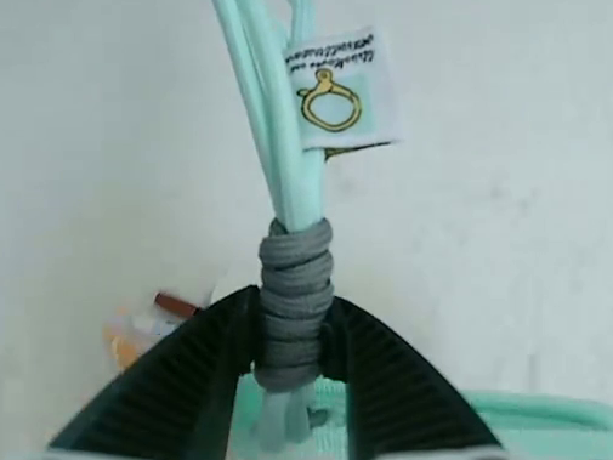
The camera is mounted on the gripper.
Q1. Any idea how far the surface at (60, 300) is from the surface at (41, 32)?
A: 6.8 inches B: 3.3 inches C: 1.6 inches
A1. A

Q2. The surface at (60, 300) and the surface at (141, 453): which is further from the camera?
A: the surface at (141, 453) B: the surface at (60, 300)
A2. B

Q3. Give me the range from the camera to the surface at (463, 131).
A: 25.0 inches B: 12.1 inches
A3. B

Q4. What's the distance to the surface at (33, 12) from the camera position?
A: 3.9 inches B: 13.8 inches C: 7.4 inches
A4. B

